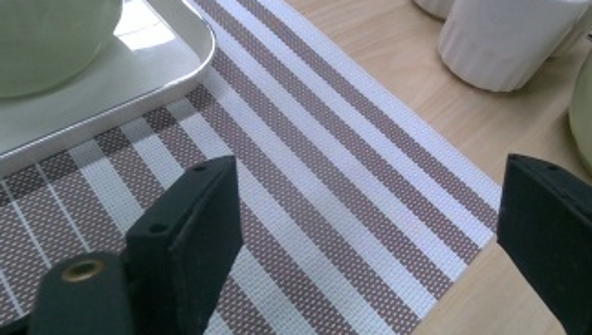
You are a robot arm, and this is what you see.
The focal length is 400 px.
Depth of the spot at column 319, row 116 from the viewer in metres? Answer in JSON.
=> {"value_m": 0.205}
What depth does the camera see the spot at column 182, row 68 at in metres? Answer in JSON.
=> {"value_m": 0.211}
Tell me how far into the scene the spot at column 453, row 204 sits, measured from the camera. Report lengths in metres. Answer in JSON.
=> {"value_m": 0.183}
The spot at column 96, row 10 closer than the spot at column 526, row 171? Answer in JSON.
=> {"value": false}
Quick one: depth of the spot at column 506, row 238 in metres? Answer in JSON.
=> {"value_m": 0.097}
I want to know how far the spot at column 248, row 328 is from the camera. Report lengths in metres. Answer in JSON.
=> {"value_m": 0.146}
The spot at column 453, row 204 from the spot at column 182, row 68, distance in metres? Answer in JSON.
=> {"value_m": 0.153}
